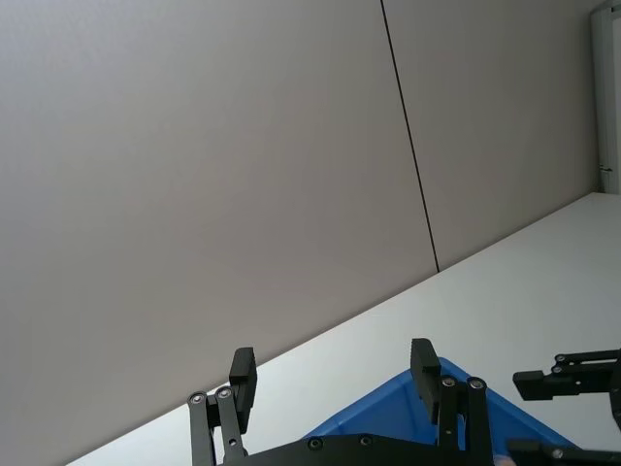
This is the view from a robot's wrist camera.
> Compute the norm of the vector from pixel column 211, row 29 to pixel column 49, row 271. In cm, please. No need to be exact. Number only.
35
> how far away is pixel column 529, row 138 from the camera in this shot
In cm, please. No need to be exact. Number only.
71
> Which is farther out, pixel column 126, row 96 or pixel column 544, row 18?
pixel column 544, row 18
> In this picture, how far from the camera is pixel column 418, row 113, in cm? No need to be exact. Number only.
61
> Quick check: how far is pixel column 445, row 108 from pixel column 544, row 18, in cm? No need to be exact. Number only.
27
